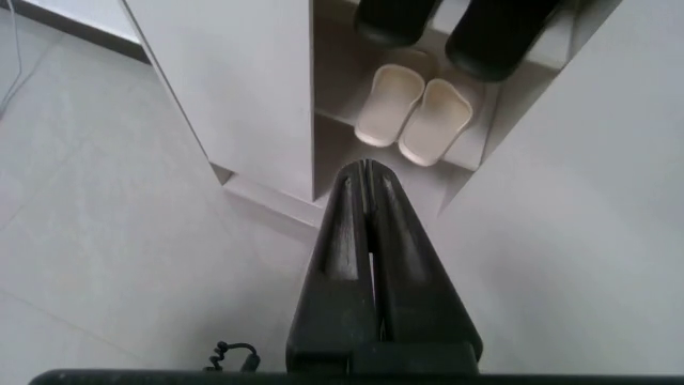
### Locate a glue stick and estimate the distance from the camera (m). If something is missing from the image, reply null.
null

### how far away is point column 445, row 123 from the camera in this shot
0.583 meters.

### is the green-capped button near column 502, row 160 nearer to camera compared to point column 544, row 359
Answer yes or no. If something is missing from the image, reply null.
null

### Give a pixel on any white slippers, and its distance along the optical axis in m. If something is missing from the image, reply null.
column 410, row 102, 0.609 meters

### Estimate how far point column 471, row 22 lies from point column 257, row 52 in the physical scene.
0.280 meters.

